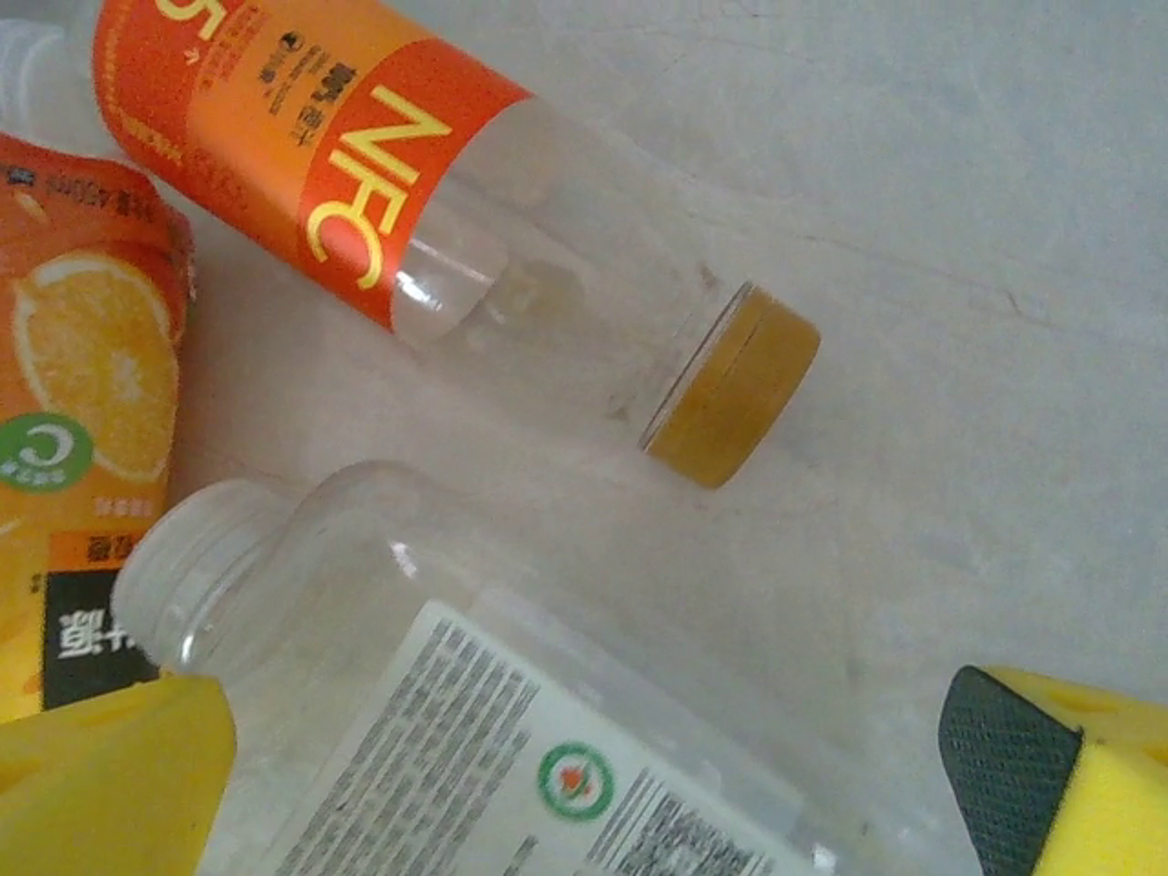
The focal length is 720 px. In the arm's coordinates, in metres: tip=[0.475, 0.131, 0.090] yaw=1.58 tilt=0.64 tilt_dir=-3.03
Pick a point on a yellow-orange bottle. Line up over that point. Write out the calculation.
Yellow-orange bottle: pixel (95, 254)
Going straight down, the gripper lands at: (598, 683)
Offset right in the picture ≈ -0.102 m
Offset up in the picture ≈ 0.082 m
Picture right, in the arm's axes = (cos(yaw), sin(yaw)) = (cos(1.58), sin(1.58)) = (-0.009, 1.000)
Picture up, in the arm's axes = (-sin(yaw), cos(yaw)) = (-1.000, -0.009)
Move = offset right × picture right + offset up × picture up = -0.102 × (-0.009, 1.000) + 0.082 × (-1.000, -0.009) = (-0.081, -0.103) m
Goal = tip + move = (0.475, 0.131) + (-0.081, -0.103) = (0.394, 0.028) m
Distance to move = √((-0.081)² + (-0.103)²) = 0.131 m
Lined up before moving (within 0.02 m)? 0.131 ≥ 0.02, so no
